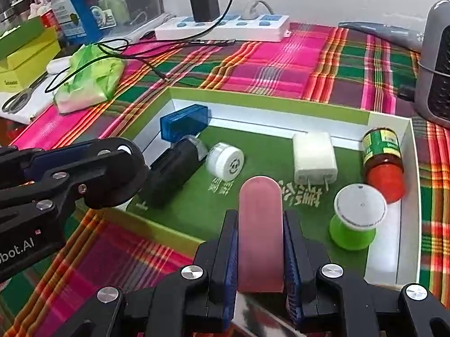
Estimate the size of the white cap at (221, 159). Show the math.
Physical size: about 2.9 cm
Endpoints: (209, 153), (241, 169)
Size in pixels = sqrt((241 - 209)^2 + (169 - 153)^2) = 36 px
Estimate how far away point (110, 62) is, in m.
0.368
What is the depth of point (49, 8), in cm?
52.9
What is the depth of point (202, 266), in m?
0.083
